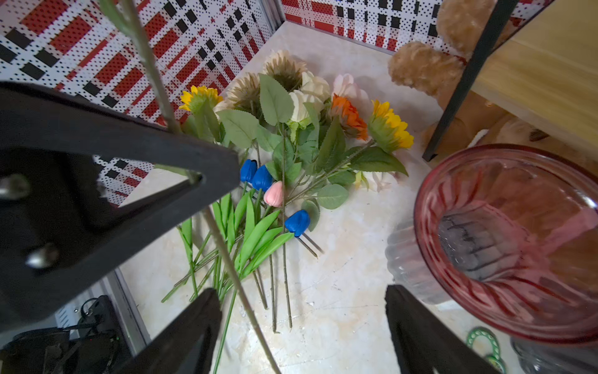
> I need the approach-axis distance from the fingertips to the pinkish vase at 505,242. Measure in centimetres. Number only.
5.2
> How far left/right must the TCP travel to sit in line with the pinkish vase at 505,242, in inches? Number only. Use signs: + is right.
5.6
